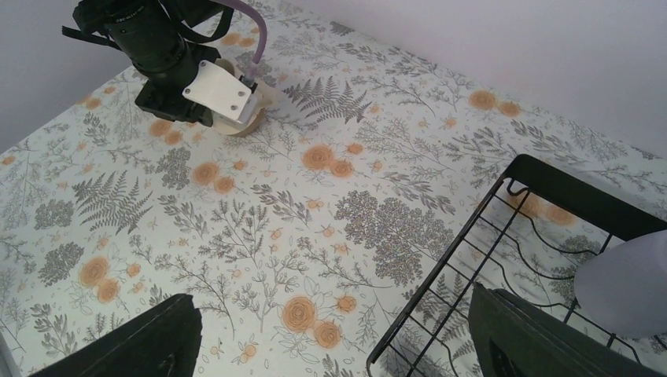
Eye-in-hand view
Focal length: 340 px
**How far from the camera would you say the spot at column 600, row 55 is (centimetres)?**
39.2 cm

**What distance separates the spot at column 383, row 94 from the spot at column 600, row 55 (centimetres)?**
27.9 cm

**Give me the range from the camera to the spot at column 513, row 344. (in centimetres)**
7.9 cm

**Give an estimate of the distance between the spot at column 461, row 182 and the spot at column 513, row 344. (in centimetres)**
39.0 cm

